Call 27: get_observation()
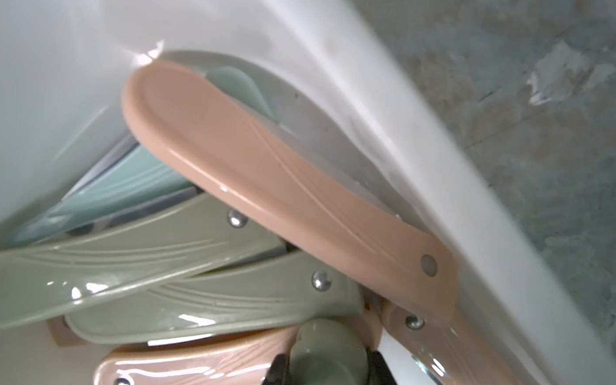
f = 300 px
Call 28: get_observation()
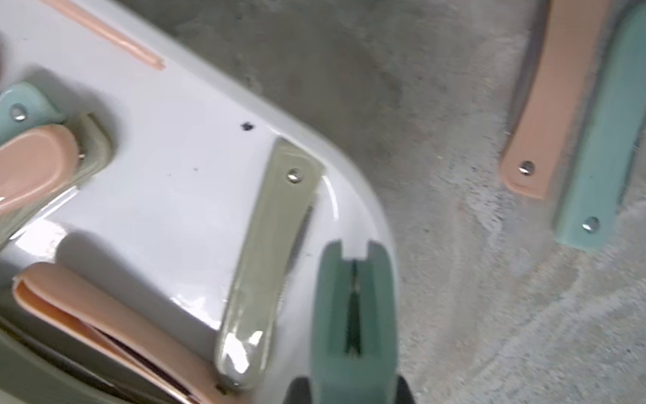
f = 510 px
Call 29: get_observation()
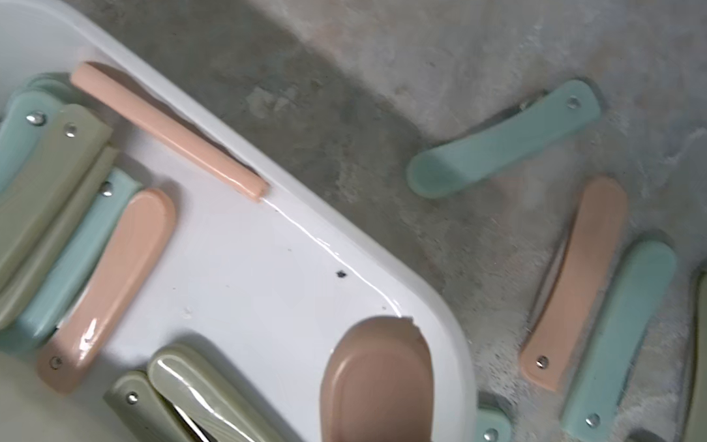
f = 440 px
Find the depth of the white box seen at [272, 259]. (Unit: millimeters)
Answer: 217 mm
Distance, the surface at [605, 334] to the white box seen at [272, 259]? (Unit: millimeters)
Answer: 169 mm
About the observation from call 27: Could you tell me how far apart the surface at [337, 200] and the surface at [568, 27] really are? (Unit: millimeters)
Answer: 79 mm
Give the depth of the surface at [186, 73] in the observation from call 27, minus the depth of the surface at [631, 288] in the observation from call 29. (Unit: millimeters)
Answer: -137 mm
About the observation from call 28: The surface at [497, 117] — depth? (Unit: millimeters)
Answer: 210 mm
